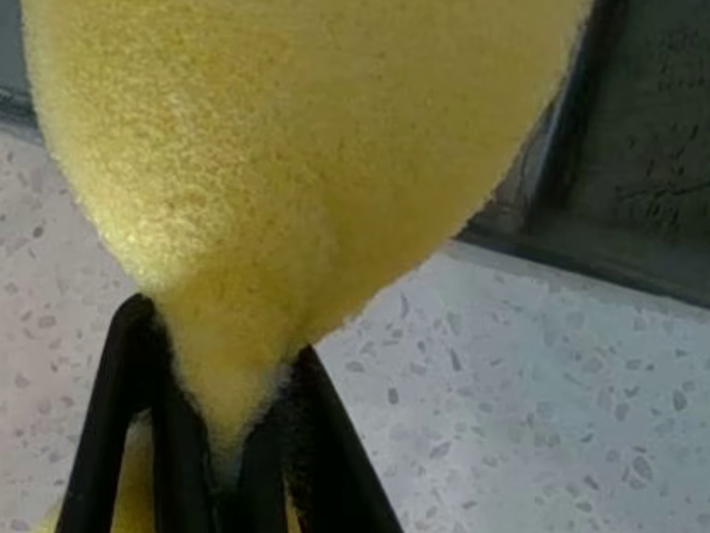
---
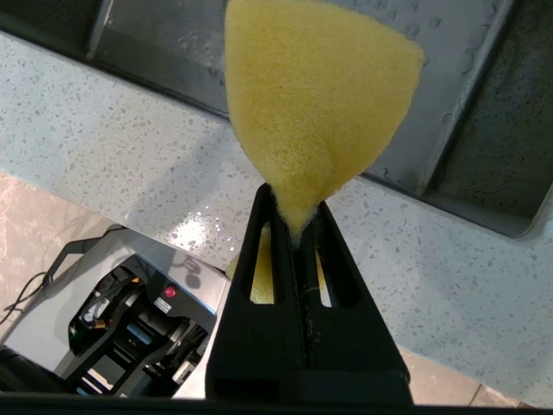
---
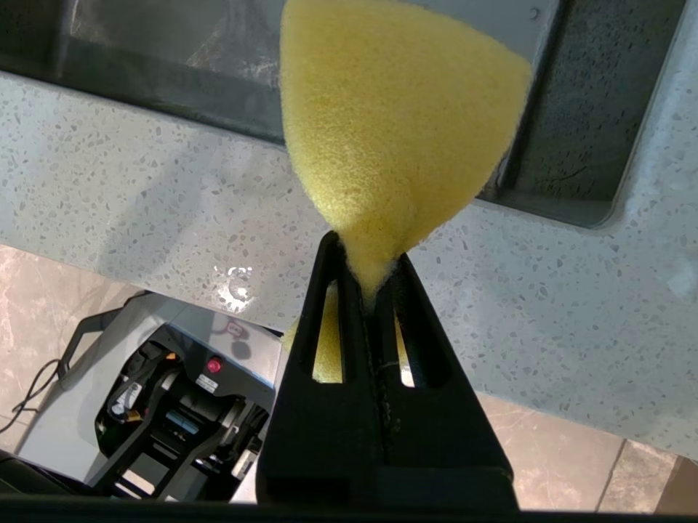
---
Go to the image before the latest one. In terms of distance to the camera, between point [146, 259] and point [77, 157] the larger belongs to point [146, 259].
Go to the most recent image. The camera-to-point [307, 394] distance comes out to 78 millimetres.
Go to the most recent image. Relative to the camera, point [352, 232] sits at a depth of 102 millimetres.
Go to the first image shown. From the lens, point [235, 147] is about 102 millimetres away.
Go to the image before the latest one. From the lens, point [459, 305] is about 270 millimetres away.
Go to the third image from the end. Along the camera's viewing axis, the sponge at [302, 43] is 103 millimetres out.
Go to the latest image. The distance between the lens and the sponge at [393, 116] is 100 millimetres.
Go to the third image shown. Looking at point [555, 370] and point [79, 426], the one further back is point [79, 426].
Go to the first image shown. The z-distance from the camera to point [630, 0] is 466 millimetres.
